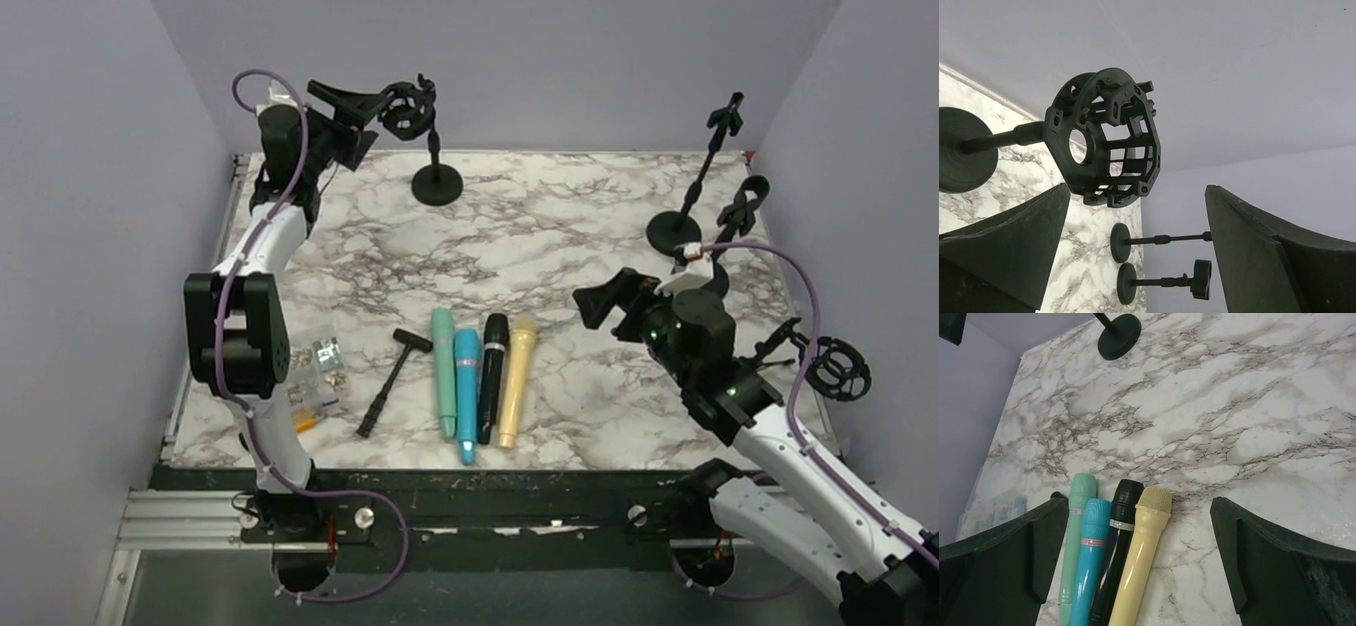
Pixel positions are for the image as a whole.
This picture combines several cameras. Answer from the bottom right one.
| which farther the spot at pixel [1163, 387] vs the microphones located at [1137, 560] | spot at pixel [1163, 387] |
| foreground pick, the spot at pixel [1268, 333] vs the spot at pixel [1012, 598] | spot at pixel [1012, 598] |
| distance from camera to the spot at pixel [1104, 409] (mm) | 510 |
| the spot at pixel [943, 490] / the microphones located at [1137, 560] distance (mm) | 627 |
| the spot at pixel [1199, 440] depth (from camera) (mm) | 376 |
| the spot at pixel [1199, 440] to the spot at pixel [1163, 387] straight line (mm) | 133 |
